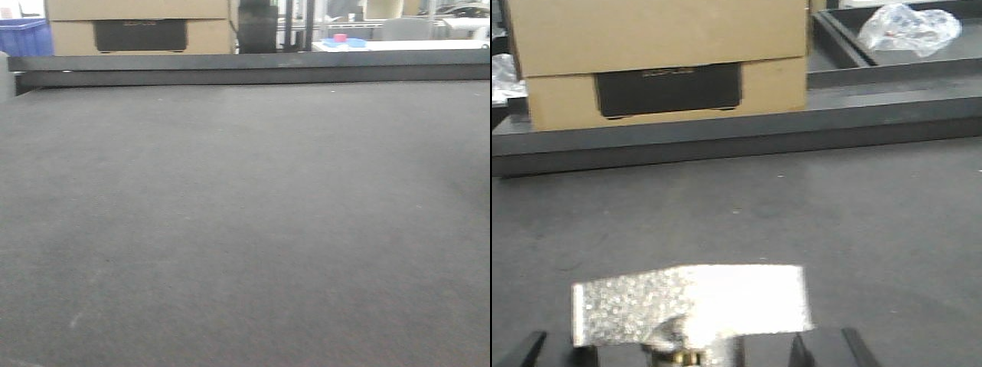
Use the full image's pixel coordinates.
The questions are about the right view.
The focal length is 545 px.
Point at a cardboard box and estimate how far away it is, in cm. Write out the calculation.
Pixel: (659, 43)
Edge pixels: (515, 60), (809, 37)
Apparent size = sqrt((809 - 515)**2 + (60 - 37)**2) = 295 px
Physical size ~ 47.1 cm
Distance = focal length * physical size / apparent size = 545 * 47.1 / 295 = 87.0 cm
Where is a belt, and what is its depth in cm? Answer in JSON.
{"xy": [897, 221], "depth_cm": 77.7}
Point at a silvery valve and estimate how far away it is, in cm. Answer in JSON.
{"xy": [689, 305], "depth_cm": 9.8}
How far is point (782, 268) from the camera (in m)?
0.11
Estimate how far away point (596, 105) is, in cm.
92.8
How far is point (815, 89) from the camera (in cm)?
119.4
